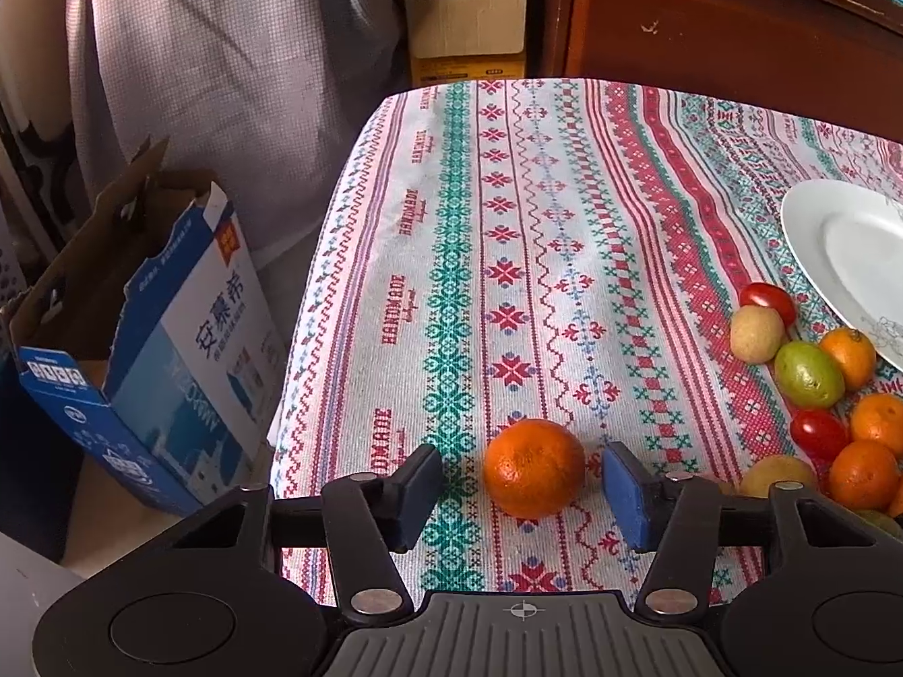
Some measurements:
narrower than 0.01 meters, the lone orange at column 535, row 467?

no

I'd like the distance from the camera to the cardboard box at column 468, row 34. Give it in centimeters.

about 45.4 centimeters

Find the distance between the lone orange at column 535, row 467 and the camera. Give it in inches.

about 5.7 inches

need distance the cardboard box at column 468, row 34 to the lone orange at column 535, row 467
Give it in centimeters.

about 47.2 centimeters

